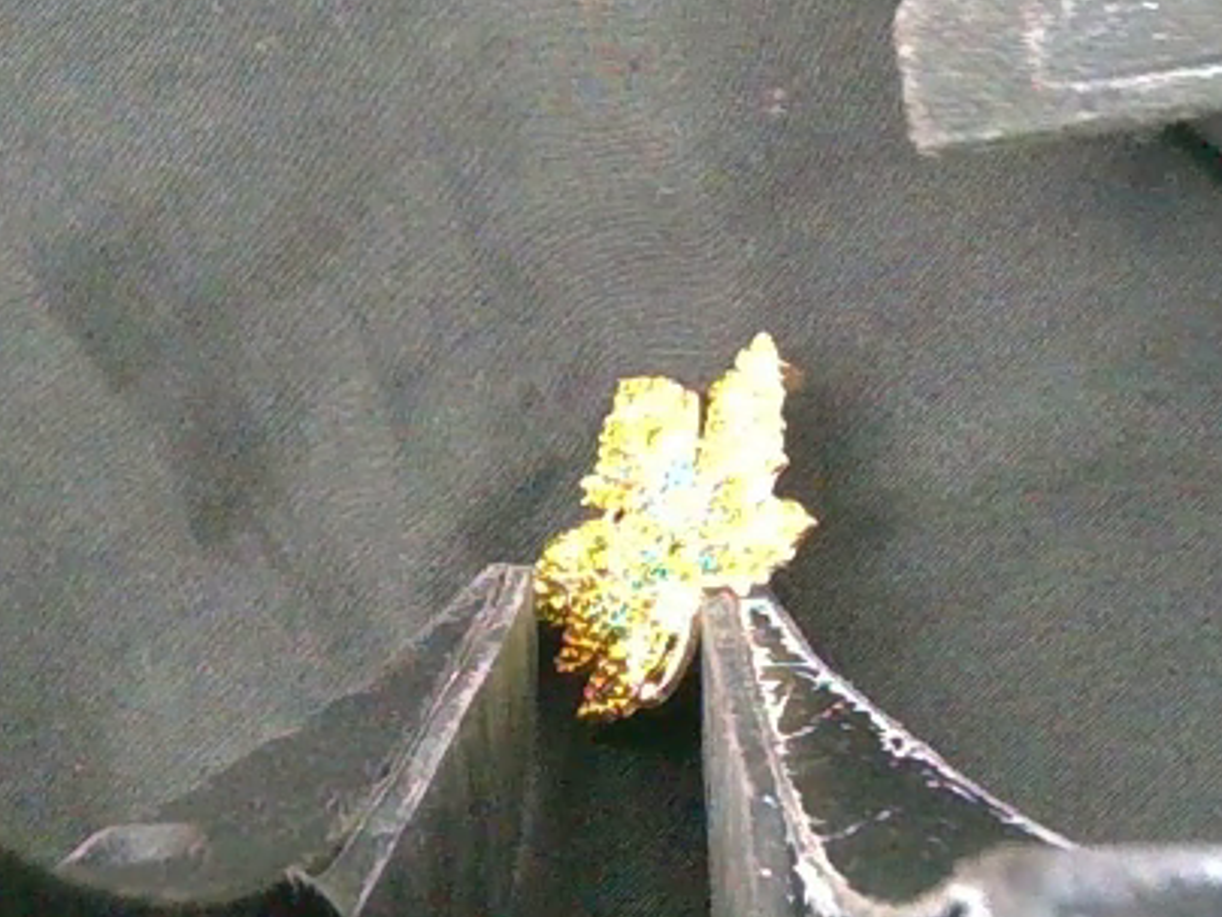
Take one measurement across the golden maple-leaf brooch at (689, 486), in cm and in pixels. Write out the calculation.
Actual span ~ 3.6 cm
Edge pixels: (563, 630), (785, 379)
Span in pixels = sqrt((785 - 563)**2 + (630 - 379)**2) = 335 px
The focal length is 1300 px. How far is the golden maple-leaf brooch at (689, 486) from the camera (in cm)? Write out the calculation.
Distance = focal length * actual span / span in pixels = 1300 * 3.6 / 335 = 14.0 cm
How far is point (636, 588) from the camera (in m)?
0.138
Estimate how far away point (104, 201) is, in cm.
16.0
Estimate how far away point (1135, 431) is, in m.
0.142
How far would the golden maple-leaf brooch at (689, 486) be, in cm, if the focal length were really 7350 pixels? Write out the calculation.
Distance = focal length * actual span / span in pixels = 7350 * 3.6 / 335 = 79.0 cm
